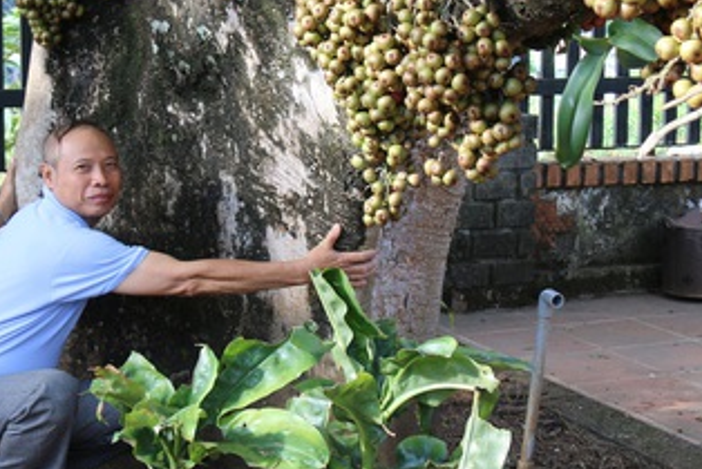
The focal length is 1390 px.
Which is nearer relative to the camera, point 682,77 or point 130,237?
point 682,77

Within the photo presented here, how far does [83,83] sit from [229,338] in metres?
0.95

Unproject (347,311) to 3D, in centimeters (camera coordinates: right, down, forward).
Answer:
(-1, 18, 329)

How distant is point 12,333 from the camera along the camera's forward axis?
12.5ft

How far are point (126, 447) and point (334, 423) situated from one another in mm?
1012

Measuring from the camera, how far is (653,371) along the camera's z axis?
6254 mm

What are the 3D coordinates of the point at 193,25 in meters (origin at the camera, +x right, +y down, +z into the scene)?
(-0.44, -0.59, 3.86)

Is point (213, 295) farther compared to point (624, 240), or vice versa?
point (624, 240)

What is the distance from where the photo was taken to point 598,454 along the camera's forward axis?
175 inches

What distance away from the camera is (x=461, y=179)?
3.48 meters

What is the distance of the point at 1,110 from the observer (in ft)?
20.3

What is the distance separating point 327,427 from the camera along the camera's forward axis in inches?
126

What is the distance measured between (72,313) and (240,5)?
1.01 meters

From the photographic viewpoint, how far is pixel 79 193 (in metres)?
3.85

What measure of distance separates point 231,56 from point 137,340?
113 cm

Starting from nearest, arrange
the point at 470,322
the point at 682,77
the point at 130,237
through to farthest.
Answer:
the point at 682,77, the point at 130,237, the point at 470,322

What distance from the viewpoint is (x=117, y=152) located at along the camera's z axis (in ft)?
13.6

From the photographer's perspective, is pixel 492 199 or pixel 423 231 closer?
pixel 423 231

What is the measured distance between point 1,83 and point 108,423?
2729mm

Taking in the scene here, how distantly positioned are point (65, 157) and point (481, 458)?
4.94 feet

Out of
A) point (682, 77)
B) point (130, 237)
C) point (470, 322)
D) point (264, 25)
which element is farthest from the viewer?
point (470, 322)

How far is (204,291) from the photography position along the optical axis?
3.67m

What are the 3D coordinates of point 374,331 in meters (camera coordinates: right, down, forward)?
(0.05, 0.23, 3.33)
